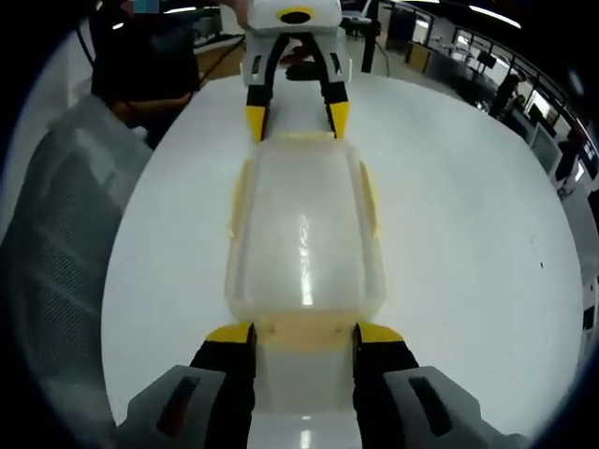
**How far is the surface at x=307, y=342 beyond the surface at x=390, y=343 as seen from the camera? Use mm.**
30 mm

**Which one is closer up, the surface at x=430, y=223 or the surface at x=387, y=304?**
the surface at x=387, y=304

**What is the depth value of the surface at x=444, y=350? Use mm.**
106 mm

**Is the surface at x=421, y=258 less than 300 mm from the camera? True or false?**
true

**Find the depth of the surface at x=441, y=321. Use mm.**
118 mm

**What's the spatial distance between the surface at x=430, y=223 and the surface at x=307, y=342? Use mm.**
148 mm

